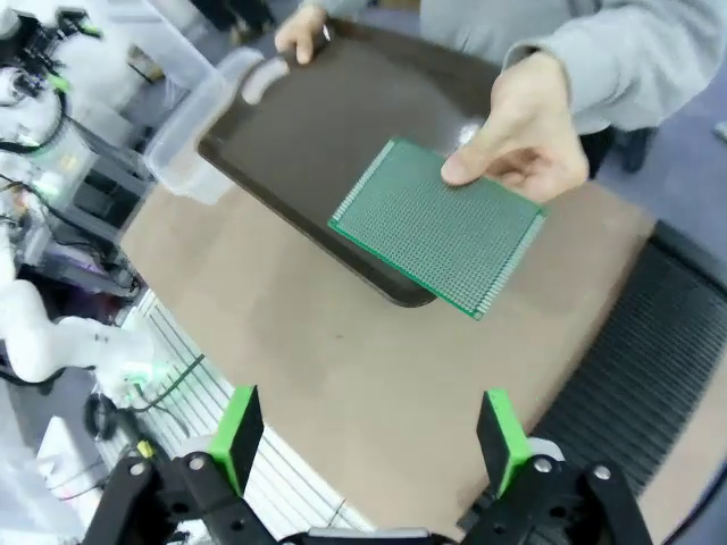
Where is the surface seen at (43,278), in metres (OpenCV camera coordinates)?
(-1.904, -0.010, 1.897)

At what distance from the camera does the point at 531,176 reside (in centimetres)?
27.3

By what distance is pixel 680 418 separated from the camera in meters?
0.385

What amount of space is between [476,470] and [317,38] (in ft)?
2.097

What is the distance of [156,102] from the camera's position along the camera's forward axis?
248.6 cm

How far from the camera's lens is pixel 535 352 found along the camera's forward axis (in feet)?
1.645

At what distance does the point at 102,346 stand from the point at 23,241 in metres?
1.192

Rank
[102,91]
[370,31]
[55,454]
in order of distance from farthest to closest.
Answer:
[102,91], [55,454], [370,31]

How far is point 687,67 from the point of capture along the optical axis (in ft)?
0.903

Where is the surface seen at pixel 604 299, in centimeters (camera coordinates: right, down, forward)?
(32.4, 2.5, 48.5)

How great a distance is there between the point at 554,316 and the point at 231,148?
0.489m

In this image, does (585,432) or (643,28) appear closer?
(643,28)

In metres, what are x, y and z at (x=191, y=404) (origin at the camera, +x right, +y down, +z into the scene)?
(-0.388, 0.279, 0.833)

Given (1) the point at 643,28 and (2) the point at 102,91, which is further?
(2) the point at 102,91

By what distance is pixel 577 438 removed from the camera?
0.434 m

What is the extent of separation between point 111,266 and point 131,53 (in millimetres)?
1614

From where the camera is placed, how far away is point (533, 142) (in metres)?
0.252

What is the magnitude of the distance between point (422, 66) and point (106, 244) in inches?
86.34

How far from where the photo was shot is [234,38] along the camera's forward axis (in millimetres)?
2313

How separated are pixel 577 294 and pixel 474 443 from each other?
0.795ft

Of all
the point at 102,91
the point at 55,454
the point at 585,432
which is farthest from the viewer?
the point at 102,91

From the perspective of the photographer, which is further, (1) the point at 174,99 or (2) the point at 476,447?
(1) the point at 174,99

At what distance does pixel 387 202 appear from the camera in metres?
0.276
